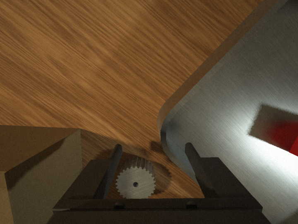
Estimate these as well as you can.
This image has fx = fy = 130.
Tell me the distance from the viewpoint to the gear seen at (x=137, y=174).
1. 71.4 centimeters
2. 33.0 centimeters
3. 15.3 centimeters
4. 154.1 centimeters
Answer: 3.
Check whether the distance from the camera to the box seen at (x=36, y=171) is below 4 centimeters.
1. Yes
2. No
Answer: 2.
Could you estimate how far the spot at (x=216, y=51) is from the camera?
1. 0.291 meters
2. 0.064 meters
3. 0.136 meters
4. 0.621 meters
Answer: 3.
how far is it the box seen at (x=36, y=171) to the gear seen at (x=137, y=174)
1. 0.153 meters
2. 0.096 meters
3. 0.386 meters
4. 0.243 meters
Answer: 2.
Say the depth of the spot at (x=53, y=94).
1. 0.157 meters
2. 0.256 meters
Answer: 1.
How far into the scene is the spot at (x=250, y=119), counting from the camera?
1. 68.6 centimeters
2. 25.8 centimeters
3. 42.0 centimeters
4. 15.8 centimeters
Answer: 4.
